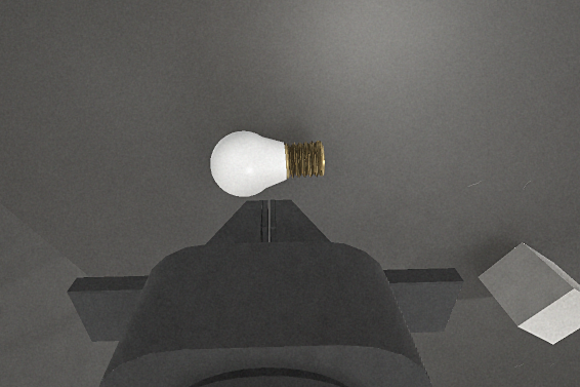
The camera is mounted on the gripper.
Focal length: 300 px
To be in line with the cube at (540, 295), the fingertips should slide 15.1 centimetres to the right.
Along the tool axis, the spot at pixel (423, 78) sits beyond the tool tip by 2.7 centimetres.
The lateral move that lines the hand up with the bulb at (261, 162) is 0.3 centimetres to the left.
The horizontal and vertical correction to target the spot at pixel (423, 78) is 7.1 centimetres to the right and 5.4 centimetres up.
